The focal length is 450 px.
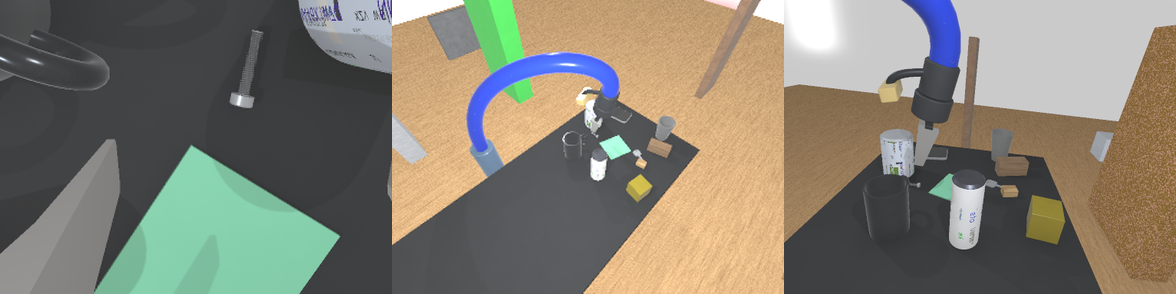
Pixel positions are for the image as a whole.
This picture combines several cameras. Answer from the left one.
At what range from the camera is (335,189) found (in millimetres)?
243

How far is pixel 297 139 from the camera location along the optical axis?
0.234m

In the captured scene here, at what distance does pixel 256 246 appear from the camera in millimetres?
246

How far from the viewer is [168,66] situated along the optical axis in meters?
0.219

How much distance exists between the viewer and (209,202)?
0.237m

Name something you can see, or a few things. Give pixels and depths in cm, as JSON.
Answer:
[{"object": "tile", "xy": [215, 262], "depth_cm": 24.6}, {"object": "bolt", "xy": [248, 74], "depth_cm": 21.5}]

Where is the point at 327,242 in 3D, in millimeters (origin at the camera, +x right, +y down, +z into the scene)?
(71, 51, 248)

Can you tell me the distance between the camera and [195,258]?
24.5 centimetres

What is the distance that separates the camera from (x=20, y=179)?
22.8 centimetres

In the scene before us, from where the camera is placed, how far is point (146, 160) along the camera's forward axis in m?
0.231
